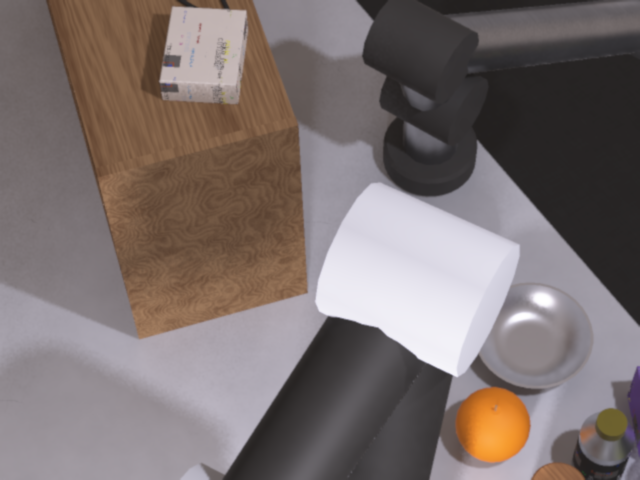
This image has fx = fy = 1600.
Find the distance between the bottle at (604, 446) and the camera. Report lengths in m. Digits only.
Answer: 1.58
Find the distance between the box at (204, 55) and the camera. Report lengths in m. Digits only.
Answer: 1.50
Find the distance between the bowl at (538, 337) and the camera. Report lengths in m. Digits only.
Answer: 1.74
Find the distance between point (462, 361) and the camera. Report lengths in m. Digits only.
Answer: 1.16
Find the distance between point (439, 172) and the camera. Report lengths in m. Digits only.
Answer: 1.81
